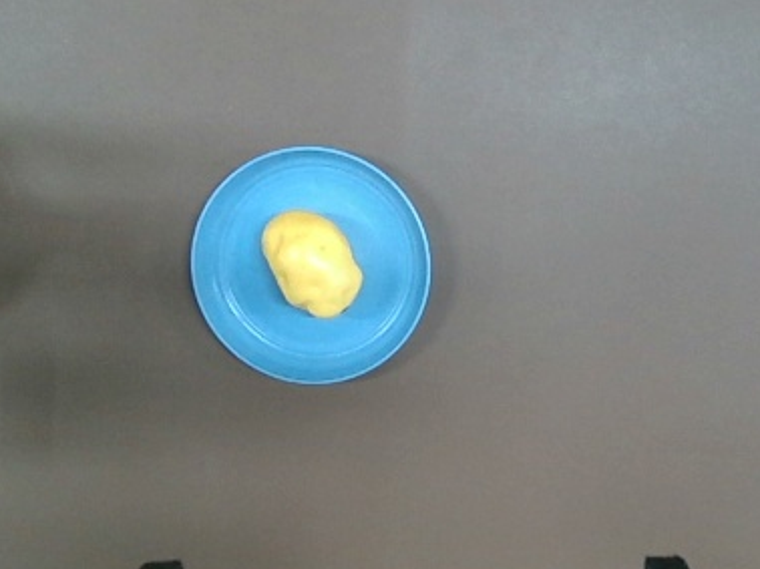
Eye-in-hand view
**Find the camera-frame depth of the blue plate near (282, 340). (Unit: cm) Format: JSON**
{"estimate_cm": 66.5}

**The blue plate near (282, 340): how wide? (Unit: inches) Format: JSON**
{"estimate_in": 7.8}

